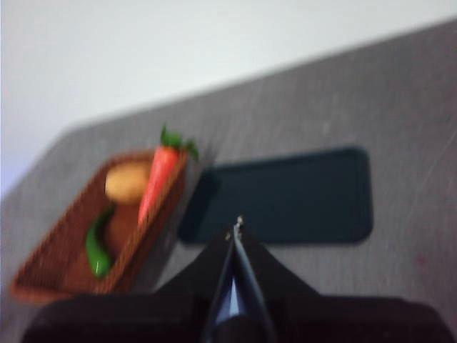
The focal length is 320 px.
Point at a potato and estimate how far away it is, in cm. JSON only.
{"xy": [127, 181], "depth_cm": 52.2}
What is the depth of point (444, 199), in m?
0.36
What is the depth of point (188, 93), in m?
0.83
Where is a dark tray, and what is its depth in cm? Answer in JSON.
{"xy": [286, 196], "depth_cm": 44.8}
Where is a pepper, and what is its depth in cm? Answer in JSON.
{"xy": [98, 250], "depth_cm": 48.3}
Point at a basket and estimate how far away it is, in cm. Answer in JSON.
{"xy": [57, 269], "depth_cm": 49.7}
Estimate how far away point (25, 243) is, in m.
0.64
